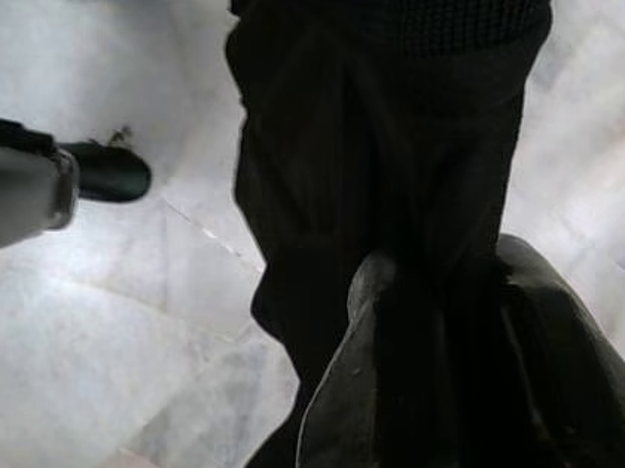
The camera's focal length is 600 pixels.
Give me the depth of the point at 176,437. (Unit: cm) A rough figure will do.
86
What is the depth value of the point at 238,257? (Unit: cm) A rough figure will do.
82
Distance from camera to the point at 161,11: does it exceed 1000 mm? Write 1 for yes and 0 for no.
0
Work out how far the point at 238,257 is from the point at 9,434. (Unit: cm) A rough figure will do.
38
